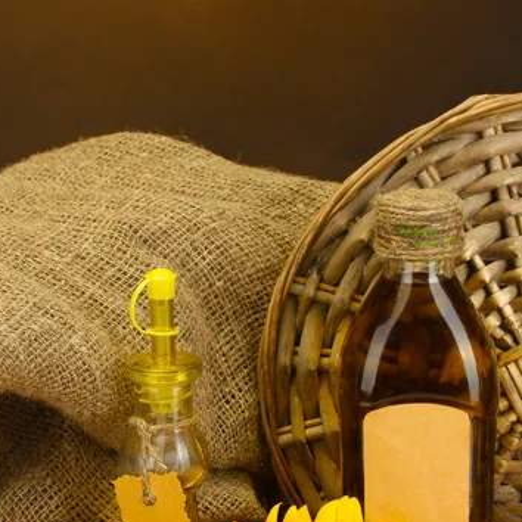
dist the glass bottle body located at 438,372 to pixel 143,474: 0.16 m
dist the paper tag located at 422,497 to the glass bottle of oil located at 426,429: 0.04 m
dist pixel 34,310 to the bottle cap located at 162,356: 0.07 m
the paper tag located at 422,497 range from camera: 1.39 m
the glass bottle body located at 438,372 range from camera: 1.36 m
